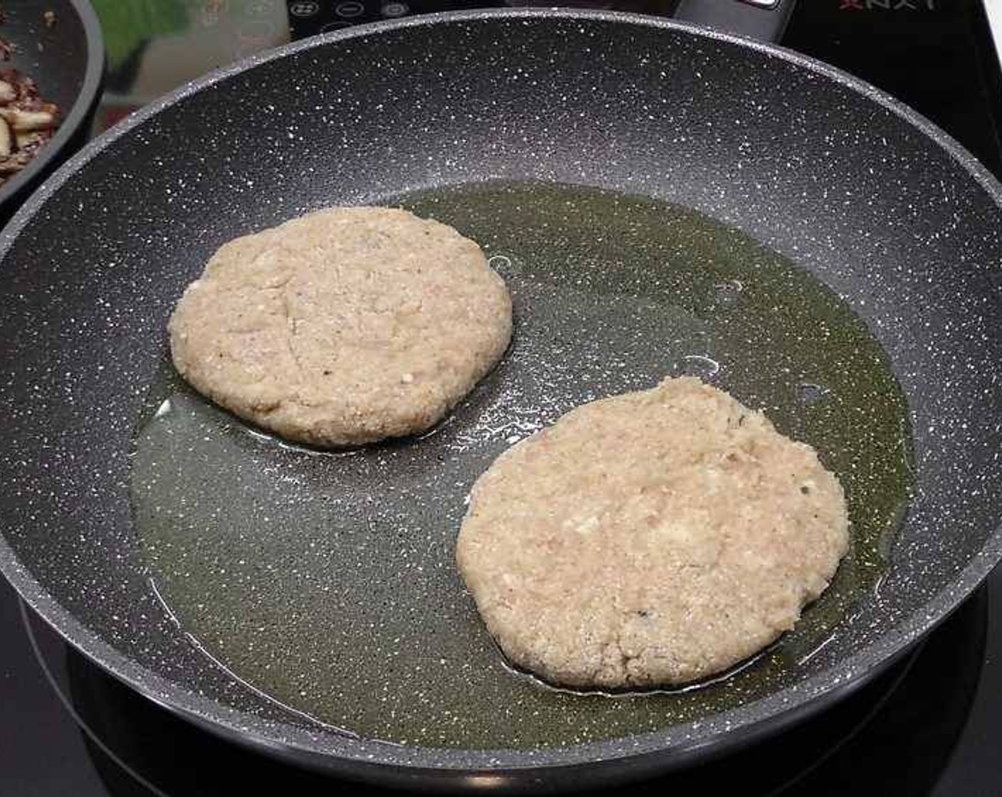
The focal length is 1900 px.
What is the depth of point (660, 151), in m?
0.62
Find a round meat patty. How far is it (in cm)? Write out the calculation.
Pixel: (650, 537)
Edge pixels: (463, 576), (842, 498)
Size in the image = √((842 - 463)² + (576 - 498)²) = 387 px
True size ≈ 10.0 cm
Distance = focal length × true size / size in the image = 1900 × 10.0 / 387 = 49.1 cm
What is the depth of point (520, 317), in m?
0.57
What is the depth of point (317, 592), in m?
0.50
